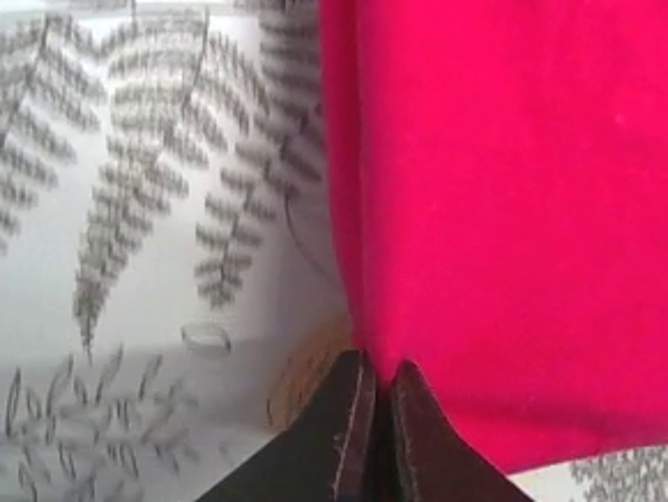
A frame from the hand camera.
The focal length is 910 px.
Under 30 cm from the camera, the surface at (346, 178)? (Y/N) Answer: Y
Is the surface at (309, 417) more in the foreground than the surface at (38, 84)? (Y/N) Answer: Y
how far away is the surface at (120, 454) from the camera in this shot
In cm, please. Tell me briefly. Answer: I'd estimate 15.5 cm.
How far does the camera sit from the surface at (657, 203)? In cm, please. Tell me briefly. Answer: Estimated at 17.2 cm.
Which is nearer in depth, the surface at (35, 123) or the surface at (512, 247)? Tell me briefly. Answer: Going with the surface at (35, 123).
